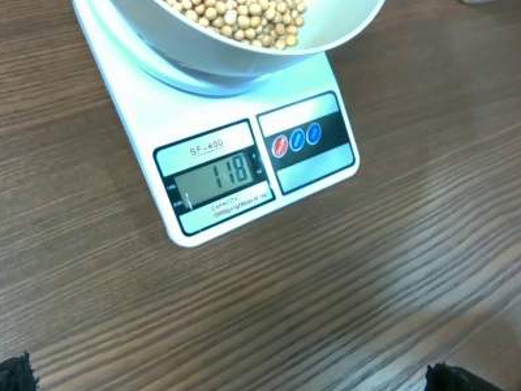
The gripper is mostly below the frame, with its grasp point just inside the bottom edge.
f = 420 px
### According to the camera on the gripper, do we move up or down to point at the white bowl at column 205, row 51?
up

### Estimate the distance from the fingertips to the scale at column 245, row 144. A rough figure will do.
19cm

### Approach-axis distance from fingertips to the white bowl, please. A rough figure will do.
14cm

